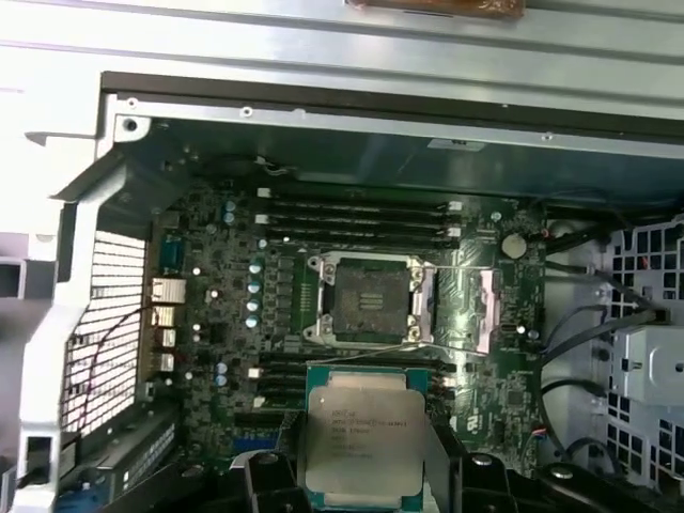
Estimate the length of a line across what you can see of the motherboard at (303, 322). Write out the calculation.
Actual size ~ 28.9 cm
Endpoints: (175, 323), (541, 322)
Size in the image = sqrt((541 - 175)**2 + (323 - 322)**2) = 366 px
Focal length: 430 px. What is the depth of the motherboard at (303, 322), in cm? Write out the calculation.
Depth = focal length * actual size / size in the image = 430 * 28.9 / 366 = 34.0 cm
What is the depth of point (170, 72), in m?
0.353
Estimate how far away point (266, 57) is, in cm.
35.8
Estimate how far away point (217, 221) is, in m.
0.332
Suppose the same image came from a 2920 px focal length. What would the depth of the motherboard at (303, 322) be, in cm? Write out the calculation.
Depth = focal length * actual size / size in the image = 2920 * 28.9 / 366 = 230.6 cm
